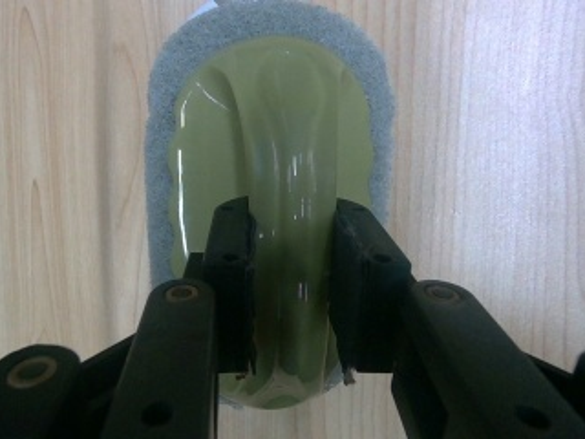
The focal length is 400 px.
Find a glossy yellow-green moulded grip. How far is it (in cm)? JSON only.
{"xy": [273, 141], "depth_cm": 9.5}
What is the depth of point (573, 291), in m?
0.166
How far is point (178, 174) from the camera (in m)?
0.120
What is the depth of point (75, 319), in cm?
23.7
